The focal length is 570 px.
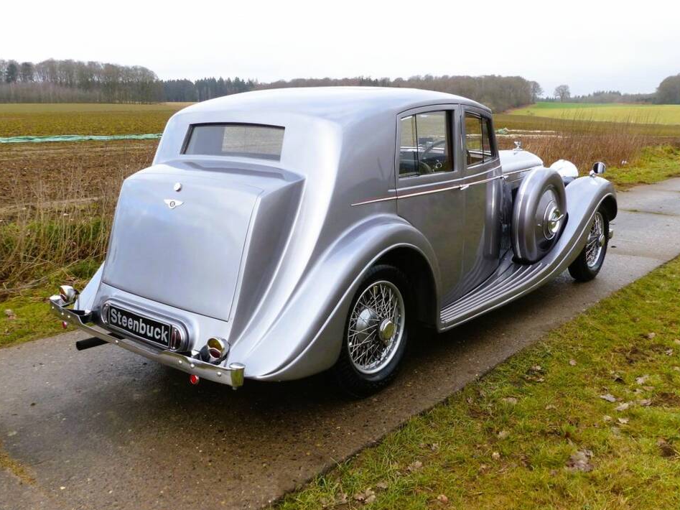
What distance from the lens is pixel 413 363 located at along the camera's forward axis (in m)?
3.96

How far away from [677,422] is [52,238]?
5.61 meters

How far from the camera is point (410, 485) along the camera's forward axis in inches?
105

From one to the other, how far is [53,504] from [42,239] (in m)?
3.85

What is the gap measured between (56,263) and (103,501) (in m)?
3.82

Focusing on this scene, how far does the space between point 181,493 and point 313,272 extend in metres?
1.21

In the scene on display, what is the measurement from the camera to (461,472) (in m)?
2.77

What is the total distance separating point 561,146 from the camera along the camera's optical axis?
1432cm

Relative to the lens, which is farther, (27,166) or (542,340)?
(27,166)

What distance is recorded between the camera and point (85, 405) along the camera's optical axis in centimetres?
341

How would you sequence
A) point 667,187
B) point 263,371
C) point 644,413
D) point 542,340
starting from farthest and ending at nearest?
point 667,187
point 542,340
point 644,413
point 263,371

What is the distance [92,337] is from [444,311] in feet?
7.73

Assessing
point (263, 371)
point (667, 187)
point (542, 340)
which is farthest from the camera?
point (667, 187)

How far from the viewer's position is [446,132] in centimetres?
397

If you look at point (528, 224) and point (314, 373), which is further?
point (528, 224)

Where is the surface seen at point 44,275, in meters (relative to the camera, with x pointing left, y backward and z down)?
(2.90, -5.61, 0.20)

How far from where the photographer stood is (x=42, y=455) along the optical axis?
2.91 m

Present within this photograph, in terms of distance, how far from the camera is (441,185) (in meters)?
3.81

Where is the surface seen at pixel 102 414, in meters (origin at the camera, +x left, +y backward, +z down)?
(1.38, -3.30, 0.92)

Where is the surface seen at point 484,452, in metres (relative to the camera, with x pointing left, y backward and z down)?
(-0.74, -2.93, 1.01)

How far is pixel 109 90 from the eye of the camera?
63.0 metres

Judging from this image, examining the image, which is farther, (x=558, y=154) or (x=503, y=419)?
(x=558, y=154)

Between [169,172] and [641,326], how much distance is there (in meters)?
3.80
